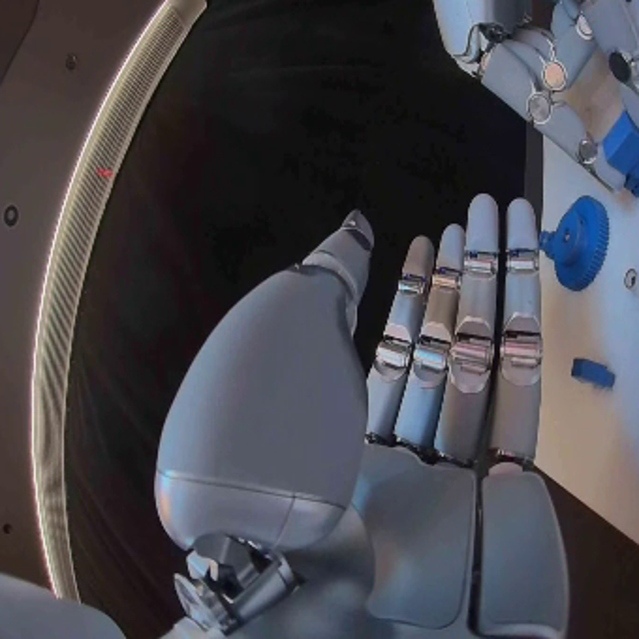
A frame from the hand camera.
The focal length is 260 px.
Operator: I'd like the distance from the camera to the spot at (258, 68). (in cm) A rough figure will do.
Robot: approx. 72 cm
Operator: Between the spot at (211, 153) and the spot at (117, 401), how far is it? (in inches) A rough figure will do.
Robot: approx. 32 in
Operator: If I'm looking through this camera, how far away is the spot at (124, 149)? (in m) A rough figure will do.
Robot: approx. 0.94 m
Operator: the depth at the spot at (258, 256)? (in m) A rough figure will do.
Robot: approx. 0.66 m
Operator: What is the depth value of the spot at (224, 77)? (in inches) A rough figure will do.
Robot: approx. 31 in
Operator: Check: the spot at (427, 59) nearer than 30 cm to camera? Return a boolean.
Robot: false
